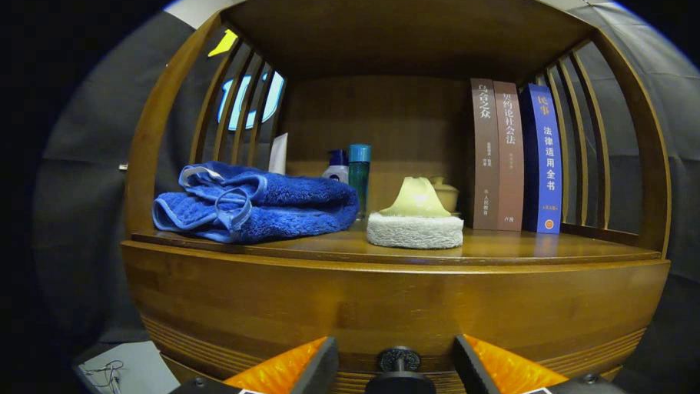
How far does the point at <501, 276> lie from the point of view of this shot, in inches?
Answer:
4.5 in
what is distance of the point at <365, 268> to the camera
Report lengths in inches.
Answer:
5.2 in
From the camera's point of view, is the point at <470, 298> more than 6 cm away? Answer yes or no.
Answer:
Yes
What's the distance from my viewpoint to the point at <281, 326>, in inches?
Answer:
5.3 in
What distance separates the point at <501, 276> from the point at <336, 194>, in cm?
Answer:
18.4 cm
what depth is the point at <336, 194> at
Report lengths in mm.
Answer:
261 mm
